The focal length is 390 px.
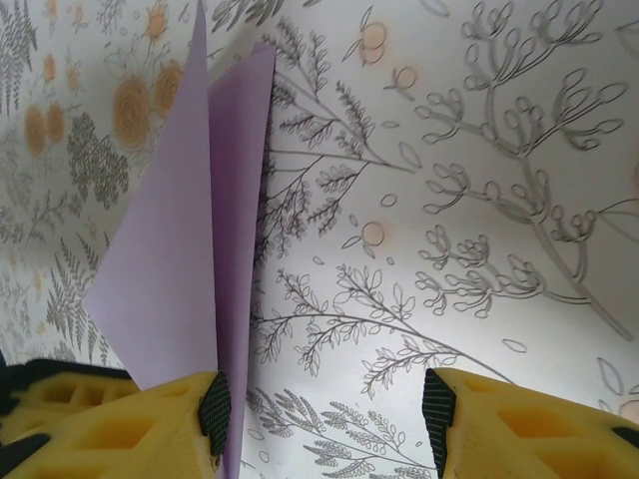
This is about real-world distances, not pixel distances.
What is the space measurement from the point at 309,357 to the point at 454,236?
3.26 inches

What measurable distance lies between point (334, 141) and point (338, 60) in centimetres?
3.0

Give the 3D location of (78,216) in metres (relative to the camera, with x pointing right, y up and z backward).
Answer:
(-0.179, 0.017, -0.283)

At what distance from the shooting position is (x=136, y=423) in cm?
7.0

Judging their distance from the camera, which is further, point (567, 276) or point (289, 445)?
point (289, 445)

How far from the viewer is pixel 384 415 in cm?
15.0

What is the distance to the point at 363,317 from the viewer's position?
0.493 feet

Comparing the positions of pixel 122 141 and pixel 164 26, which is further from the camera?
pixel 122 141

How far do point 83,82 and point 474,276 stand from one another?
10.80 inches

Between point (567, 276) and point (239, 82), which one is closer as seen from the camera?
point (567, 276)

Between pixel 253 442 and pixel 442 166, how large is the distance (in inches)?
6.42

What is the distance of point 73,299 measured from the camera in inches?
11.98

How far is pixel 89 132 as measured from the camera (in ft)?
0.856

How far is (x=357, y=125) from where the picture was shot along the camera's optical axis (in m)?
0.143

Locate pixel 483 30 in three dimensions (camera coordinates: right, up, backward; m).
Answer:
(0.048, 0.062, -0.115)

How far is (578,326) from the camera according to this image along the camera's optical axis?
0.109 metres

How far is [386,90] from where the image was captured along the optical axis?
0.443 ft

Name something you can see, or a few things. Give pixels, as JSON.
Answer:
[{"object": "paper plane", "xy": [186, 259]}]
